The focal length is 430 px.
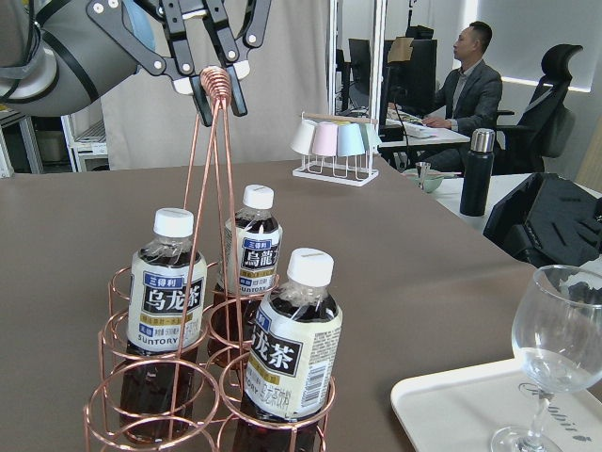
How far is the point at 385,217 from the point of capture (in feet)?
3.278

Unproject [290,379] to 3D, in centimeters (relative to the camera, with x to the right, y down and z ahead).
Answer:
(-0.8, 10.9, 30.7)

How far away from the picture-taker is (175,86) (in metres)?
0.321

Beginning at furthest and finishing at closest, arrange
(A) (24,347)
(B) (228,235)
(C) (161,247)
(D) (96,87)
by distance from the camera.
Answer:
(A) (24,347) → (B) (228,235) → (D) (96,87) → (C) (161,247)

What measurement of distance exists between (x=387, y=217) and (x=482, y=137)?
41.6 cm

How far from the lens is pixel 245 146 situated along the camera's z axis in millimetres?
2006

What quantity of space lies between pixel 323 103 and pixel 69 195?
1.209m

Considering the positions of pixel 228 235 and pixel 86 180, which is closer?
pixel 228 235

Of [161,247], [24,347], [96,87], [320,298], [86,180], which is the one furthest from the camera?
[86,180]

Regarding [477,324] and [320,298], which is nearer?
[320,298]

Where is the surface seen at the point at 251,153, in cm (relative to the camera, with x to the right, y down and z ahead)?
(-23.4, -32.8, 202.2)

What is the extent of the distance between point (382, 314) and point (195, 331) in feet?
1.145

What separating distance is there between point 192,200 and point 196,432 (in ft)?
2.711

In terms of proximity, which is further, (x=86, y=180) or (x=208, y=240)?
(x=86, y=180)

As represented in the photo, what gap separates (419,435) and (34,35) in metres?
0.509

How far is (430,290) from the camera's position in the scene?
71.4 centimetres

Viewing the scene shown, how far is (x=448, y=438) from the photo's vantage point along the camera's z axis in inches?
17.73

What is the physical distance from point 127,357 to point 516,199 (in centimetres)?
89.0

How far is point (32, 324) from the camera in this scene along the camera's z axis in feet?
2.115

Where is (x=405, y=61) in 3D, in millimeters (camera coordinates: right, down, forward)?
(521, -818, 2185)

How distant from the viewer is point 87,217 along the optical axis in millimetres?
1030

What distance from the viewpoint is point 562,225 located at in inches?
34.06

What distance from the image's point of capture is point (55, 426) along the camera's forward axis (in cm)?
47.3
